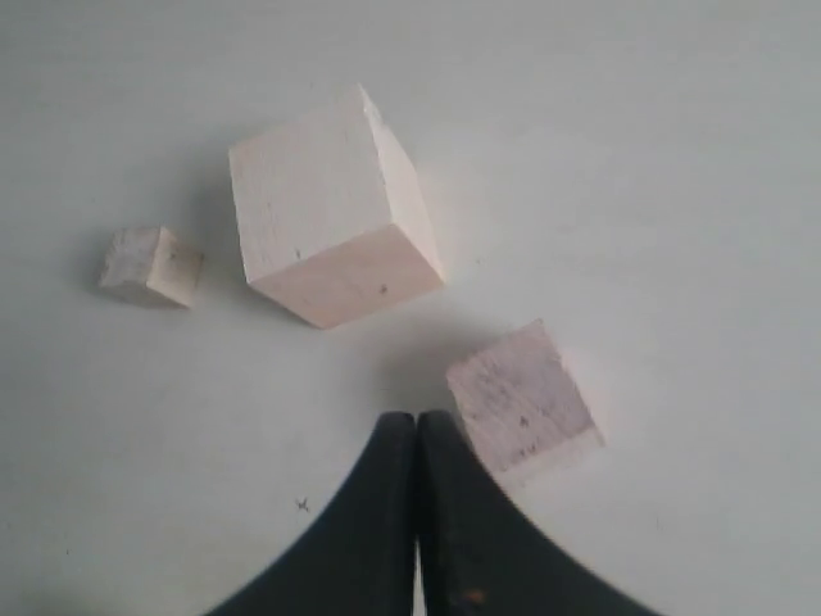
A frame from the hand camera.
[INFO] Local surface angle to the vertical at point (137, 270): 86°
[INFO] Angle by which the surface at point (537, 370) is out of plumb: 85°
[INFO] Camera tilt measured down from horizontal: 63°
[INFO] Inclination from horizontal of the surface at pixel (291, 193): 2°
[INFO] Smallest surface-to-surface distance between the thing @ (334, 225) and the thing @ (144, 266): 7.9 centimetres
